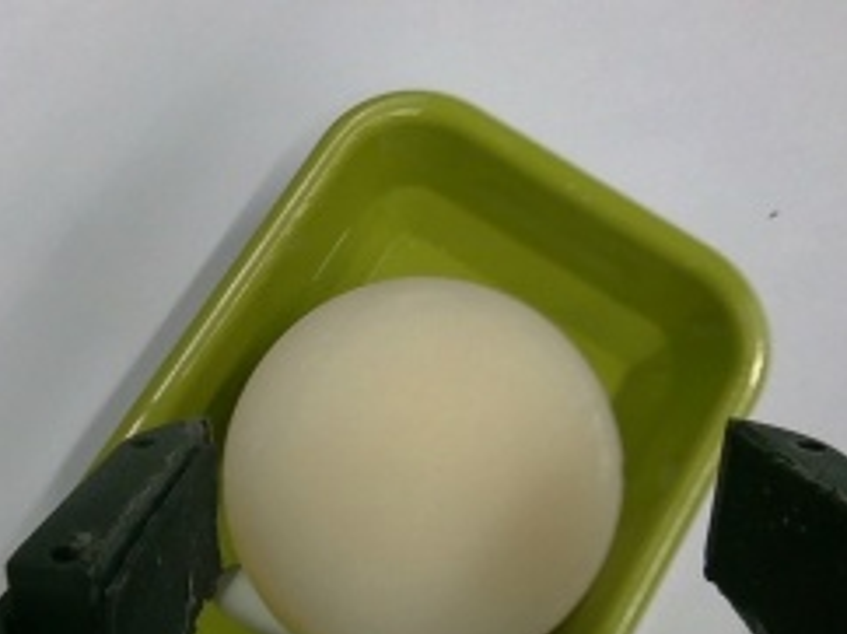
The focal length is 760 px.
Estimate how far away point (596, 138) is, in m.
0.184
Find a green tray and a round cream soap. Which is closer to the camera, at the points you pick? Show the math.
Green tray: pixel (428, 194), depth ≈ 16.1 cm
Round cream soap: pixel (421, 446), depth ≈ 11.9 cm
Comparison: 11.9 < 16.1
Answer: round cream soap
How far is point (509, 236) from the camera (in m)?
0.161
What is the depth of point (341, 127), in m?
0.142
